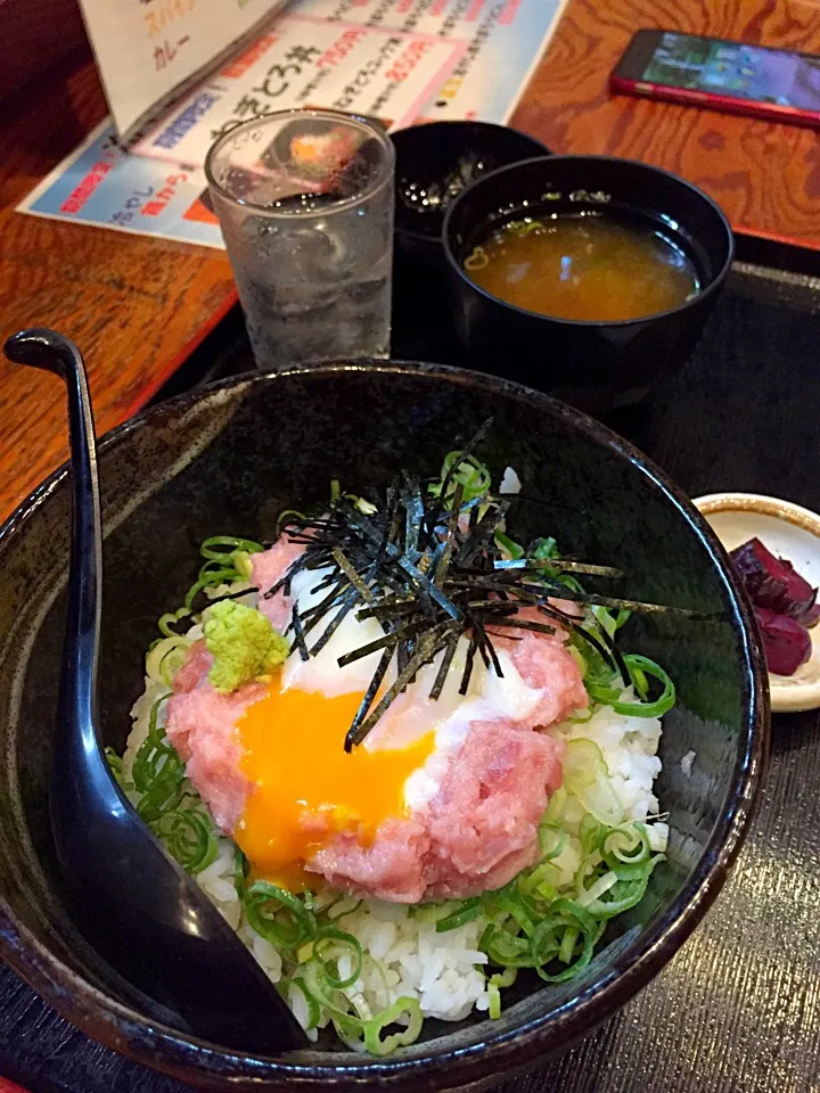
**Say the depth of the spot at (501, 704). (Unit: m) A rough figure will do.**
0.33 m.

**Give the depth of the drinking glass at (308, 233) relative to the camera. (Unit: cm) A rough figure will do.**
42 cm.

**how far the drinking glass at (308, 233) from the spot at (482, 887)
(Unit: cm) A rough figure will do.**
22 cm.

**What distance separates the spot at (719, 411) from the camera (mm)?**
451 mm.

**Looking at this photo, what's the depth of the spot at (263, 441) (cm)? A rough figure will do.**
38 cm.

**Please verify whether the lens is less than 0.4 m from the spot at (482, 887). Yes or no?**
Yes.

